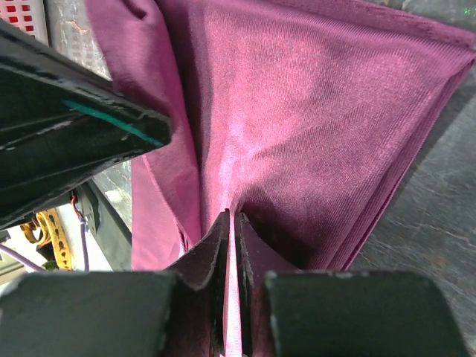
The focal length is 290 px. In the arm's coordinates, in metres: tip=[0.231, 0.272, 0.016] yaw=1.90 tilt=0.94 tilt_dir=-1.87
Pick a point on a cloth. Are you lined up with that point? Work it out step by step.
Cloth: pixel (303, 104)
Going straight down, the gripper lands at: (235, 218)
Offset right in the picture ≈ 0.039 m
Offset up in the picture ≈ 0.061 m
Picture right, in the arm's axes = (cos(yaw), sin(yaw)) = (cos(1.90), sin(1.90)) = (-0.323, 0.946)
Picture up, in the arm's axes = (-sin(yaw), cos(yaw)) = (-0.946, -0.323)
Move = offset right * picture right + offset up * picture up = 0.039 * (-0.323, 0.946) + 0.061 * (-0.946, -0.323) = (-0.070, 0.017) m
Target = tip + move = (0.231, 0.272) + (-0.070, 0.017) = (0.161, 0.289) m
Length of the move = sqrt((-0.070)^2 + 0.017^2) = 0.072 m
Lined up (within 0.02 m)? 0.072 >= 0.02, so no
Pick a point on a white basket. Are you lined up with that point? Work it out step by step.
White basket: pixel (25, 14)
Going straight down, the gripper lands at: (235, 218)
Offset right in the picture ≈ -0.298 m
Offset up in the picture ≈ 0.126 m
Picture right, in the arm's axes = (cos(yaw), sin(yaw)) = (cos(1.90), sin(1.90)) = (-0.323, 0.946)
Picture up, in the arm's axes = (-sin(yaw), cos(yaw)) = (-0.946, -0.323)
Move = offset right * picture right + offset up * picture up = -0.298 * (-0.323, 0.946) + 0.126 * (-0.946, -0.323) = (-0.023, -0.323) m
Target = tip + move = (0.231, 0.272) + (-0.023, -0.323) = (0.208, -0.051) m
Length of the move = sqrt((-0.023)^2 + (-0.323)^2) = 0.324 m
Lined up (within 0.02 m)? 0.324 >= 0.02, so no
